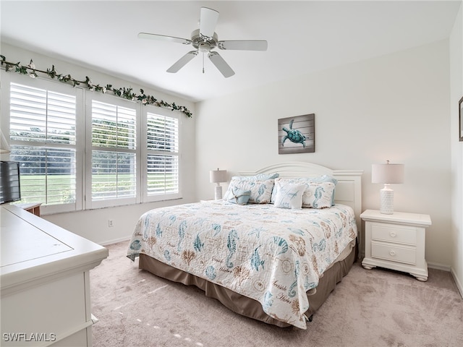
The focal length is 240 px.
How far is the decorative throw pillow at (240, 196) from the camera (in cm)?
338.1
